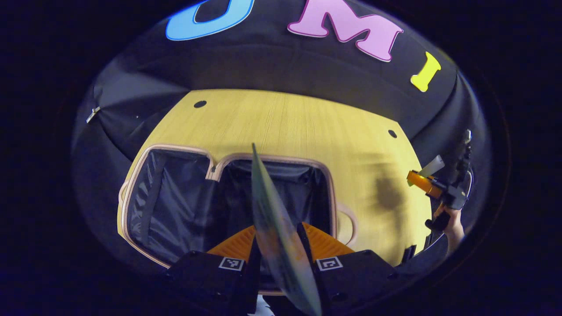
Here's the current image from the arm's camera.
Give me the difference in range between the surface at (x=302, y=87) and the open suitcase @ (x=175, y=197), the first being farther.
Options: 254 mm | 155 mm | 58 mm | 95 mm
254 mm
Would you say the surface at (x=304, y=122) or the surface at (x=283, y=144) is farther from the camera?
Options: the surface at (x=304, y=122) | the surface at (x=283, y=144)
the surface at (x=304, y=122)
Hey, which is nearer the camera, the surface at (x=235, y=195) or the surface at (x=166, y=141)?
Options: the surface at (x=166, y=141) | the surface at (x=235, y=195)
the surface at (x=235, y=195)
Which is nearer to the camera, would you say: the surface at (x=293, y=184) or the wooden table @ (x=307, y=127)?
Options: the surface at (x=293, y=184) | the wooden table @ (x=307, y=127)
the surface at (x=293, y=184)
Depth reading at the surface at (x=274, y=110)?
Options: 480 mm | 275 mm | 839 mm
480 mm
